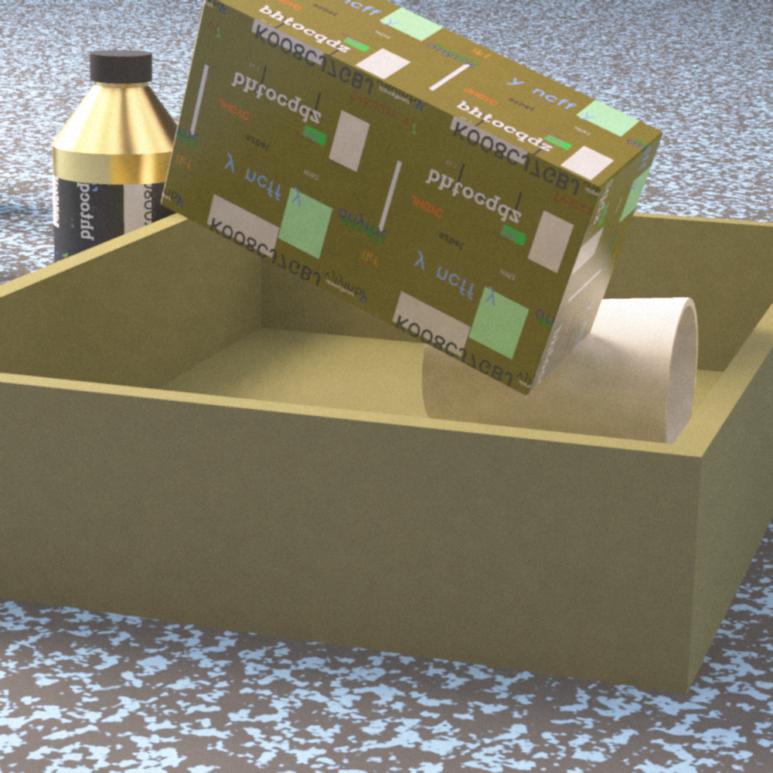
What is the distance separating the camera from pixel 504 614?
0.662 metres

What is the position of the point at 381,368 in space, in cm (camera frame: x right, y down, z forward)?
(-0.2, -0.9, 101.7)

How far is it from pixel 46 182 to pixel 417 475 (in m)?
0.920

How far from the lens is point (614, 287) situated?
3.379 ft

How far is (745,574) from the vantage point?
75.5 cm

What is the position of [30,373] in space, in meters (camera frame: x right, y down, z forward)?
(-0.141, -0.005, 0.850)

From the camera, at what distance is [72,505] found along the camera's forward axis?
0.700 metres

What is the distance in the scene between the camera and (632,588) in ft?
2.122

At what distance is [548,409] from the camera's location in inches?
33.36

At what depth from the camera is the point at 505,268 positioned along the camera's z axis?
2.550 feet

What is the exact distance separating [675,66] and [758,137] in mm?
555

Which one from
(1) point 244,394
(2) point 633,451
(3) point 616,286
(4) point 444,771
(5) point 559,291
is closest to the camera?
(4) point 444,771

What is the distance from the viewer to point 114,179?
1.011 meters

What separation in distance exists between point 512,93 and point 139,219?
28.5cm

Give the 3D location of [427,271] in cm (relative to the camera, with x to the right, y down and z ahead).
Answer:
(1.5, -4.3, 79.4)

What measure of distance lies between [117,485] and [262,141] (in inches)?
6.76

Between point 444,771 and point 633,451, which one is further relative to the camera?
point 633,451

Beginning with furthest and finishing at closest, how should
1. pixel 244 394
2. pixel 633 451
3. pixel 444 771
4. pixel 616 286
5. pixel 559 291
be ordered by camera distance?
1. pixel 616 286
2. pixel 244 394
3. pixel 559 291
4. pixel 633 451
5. pixel 444 771

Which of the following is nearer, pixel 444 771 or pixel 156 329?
pixel 444 771

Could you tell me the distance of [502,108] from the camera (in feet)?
2.539

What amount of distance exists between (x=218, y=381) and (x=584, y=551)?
36.9 centimetres

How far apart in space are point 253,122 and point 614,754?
305mm

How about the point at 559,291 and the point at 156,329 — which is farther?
the point at 156,329
